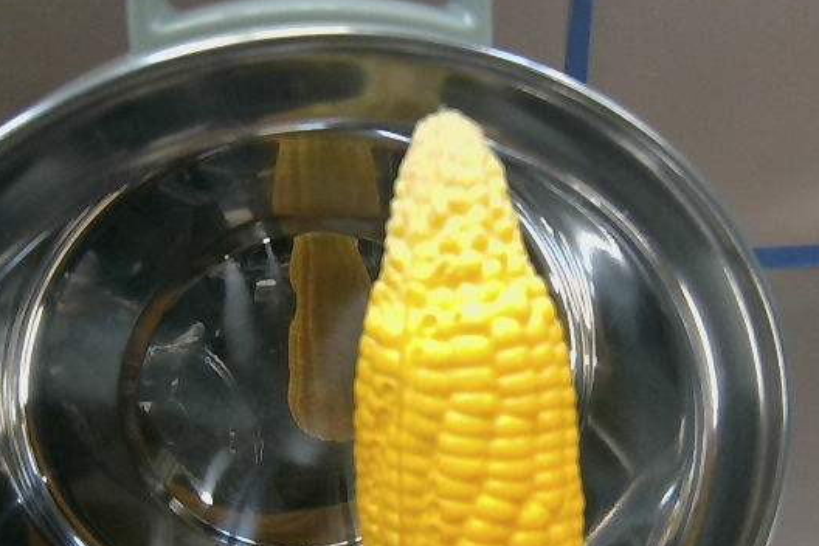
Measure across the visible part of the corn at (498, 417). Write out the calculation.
Real span ≈ 4.2 cm
Edges: (356, 422), (576, 415)
Span in pixels = √((576 − 356)² + (422 − 415)²) = 220 px
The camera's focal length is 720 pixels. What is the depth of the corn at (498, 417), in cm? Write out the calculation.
Depth = focal length × real span ÷ span in pixels = 720 × 4.2 ÷ 220 = 13.7 cm
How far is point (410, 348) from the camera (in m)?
0.13
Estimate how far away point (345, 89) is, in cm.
14.3
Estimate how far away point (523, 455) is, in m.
0.13
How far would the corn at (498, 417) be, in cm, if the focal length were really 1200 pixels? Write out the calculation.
Depth = focal length × real span ÷ span in pixels = 1200 × 4.2 ÷ 220 = 22.9 cm
